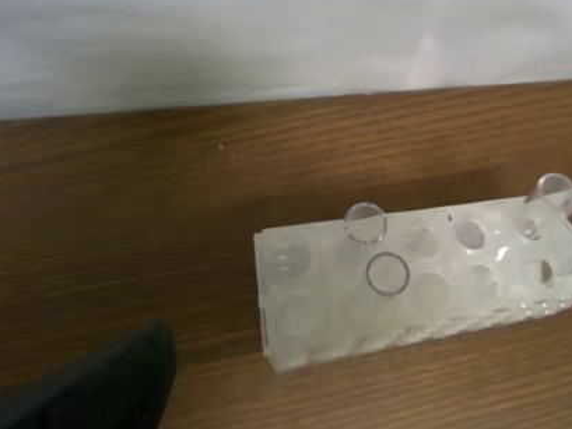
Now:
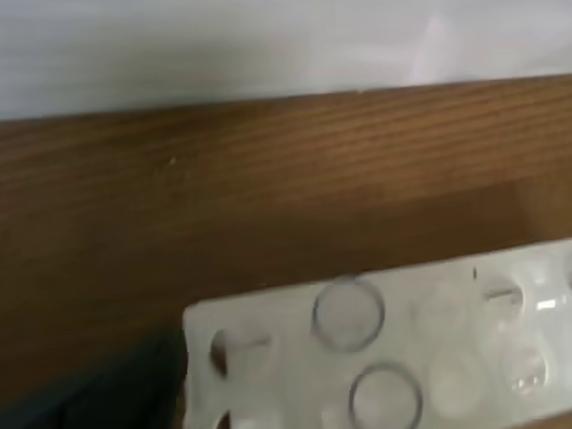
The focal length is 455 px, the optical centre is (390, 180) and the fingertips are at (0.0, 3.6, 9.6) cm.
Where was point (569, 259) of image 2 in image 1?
[516, 210]
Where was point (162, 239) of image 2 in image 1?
[217, 205]
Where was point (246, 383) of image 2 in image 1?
[296, 279]
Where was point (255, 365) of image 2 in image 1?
[302, 268]
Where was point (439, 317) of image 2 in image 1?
[424, 244]
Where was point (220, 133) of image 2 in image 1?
[259, 125]
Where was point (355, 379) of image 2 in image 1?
[370, 260]
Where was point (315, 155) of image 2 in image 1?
[332, 144]
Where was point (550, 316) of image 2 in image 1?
[503, 247]
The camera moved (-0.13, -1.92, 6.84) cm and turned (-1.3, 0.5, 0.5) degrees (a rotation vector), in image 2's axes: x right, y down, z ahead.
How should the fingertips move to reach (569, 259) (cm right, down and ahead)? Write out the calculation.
In image 1: (516, 210)
Lens distortion: small
With the camera's turn undone = (516, 210) rotated by (1.3, -0.5, -0.5) degrees = (512, 199)
Shift in y = 199 - 259 = -60 px
Pixels from centre = 199 - 180 = 19 px
Depth = (focal length * move down - pixels from centre * move ahead) / shift = (455 * (-1.92) - 19 * 6.84) / (-60) = (-873.6 - 129.96) / (-60) = -1003.56 / (-60) = 16.7 cm
Right of the camera = (x - centre x) * depth / focal length = (569 - 390) * 16.7 / 455 = 6.6 cm
Down from the camera = (y - centre y) * depth / focal length = (259 - 180) * 16.7 / 455 = 2.9 cm
Offset = (right, down, depth) - fingertips = (6.6, 2.9, 16.7) - (0.0, 3.6, 9.6) = (6.6, -0.7, 7.1) cm
Would the fingertips close on that exact spot? no
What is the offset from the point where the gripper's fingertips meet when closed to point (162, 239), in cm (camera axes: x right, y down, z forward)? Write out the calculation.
In image 1: (217, 205)
Lens distortion: small
With the camera's turn undone = (217, 205) rotated by (1.3, -0.5, -0.5) degrees = (213, 196)
Shift in x = 213 - 162 = 51 px
Pixels from centre = 213 - 390 = -177 px
Depth = (focal length * move right - pixels from centre * move ahead) / shift = (455 * (-0.13) - (-177) * 6.84) / 51 = (-59.15 - (-1210.68)) / 51 = 1151.53 / 51 = 22.6 cm
Right of the camera = (x - centre x) * depth / focal length = (162 - 390) * 22.6 / 455 = -11.3 cm
Down from the camera = (y - centre y) * depth / focal length = (239 - 180) * 22.6 / 455 = 2.9 cm
Offset = (right, down, depth) - fingertips = (-11.3, 2.9, 22.6) - (0.0, 3.6, 9.6) = (-11.3, -0.7, 13.0) cm
Would the fingertips close on that exact spot? no
